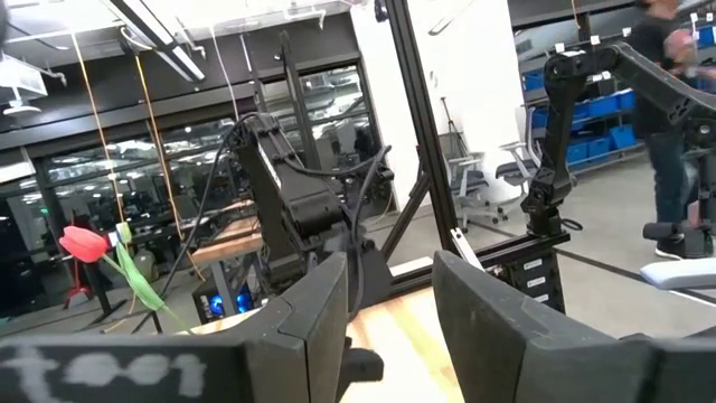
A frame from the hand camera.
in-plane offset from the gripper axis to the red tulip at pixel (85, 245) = left: 32.7 cm, then down: 12.9 cm
